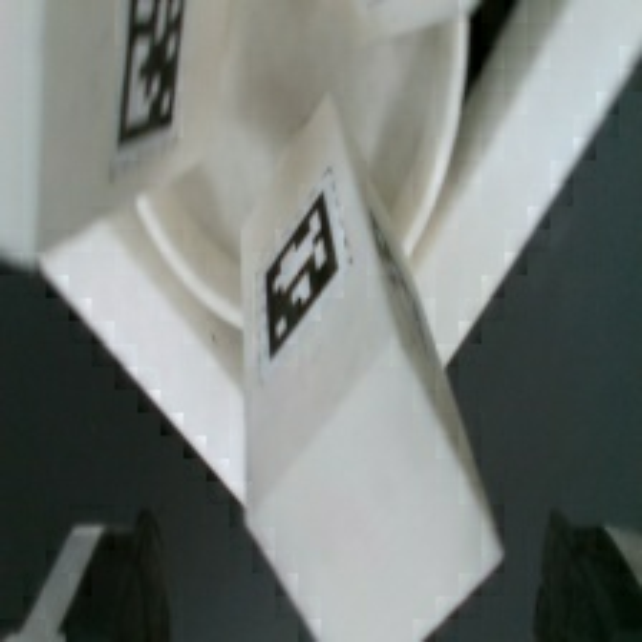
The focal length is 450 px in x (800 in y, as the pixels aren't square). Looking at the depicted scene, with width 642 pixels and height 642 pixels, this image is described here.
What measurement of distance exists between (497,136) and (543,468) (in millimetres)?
99

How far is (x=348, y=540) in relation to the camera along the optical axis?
86 mm

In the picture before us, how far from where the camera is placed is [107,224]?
13.8 cm

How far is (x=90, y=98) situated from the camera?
0.077m

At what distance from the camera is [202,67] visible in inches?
4.55

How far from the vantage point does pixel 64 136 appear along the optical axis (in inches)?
2.85

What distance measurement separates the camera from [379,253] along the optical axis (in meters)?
0.091

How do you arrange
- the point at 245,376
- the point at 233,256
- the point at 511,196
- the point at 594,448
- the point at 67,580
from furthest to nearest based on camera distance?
1. the point at 594,448
2. the point at 233,256
3. the point at 511,196
4. the point at 245,376
5. the point at 67,580

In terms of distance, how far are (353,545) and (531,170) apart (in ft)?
0.280

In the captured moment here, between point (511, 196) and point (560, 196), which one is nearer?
point (511, 196)

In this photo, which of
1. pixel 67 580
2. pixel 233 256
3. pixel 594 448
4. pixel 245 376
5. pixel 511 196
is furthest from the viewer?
pixel 594 448

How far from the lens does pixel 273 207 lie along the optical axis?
0.127 m

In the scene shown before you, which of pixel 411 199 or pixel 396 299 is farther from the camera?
pixel 411 199

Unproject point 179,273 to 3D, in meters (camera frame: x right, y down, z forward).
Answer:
(-0.046, -0.007, 0.141)

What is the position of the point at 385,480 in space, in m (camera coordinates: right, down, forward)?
(0.011, 0.017, 0.082)

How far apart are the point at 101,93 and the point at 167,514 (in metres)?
0.141

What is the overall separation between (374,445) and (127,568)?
4.2 cm

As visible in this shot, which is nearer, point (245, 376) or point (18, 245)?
point (18, 245)

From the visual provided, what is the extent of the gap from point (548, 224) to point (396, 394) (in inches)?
4.52

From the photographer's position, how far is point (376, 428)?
8.0cm

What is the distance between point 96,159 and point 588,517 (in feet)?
0.670

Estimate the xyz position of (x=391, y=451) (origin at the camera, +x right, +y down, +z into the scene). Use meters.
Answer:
(0.012, 0.014, 0.081)

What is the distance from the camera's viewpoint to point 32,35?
6.4 centimetres
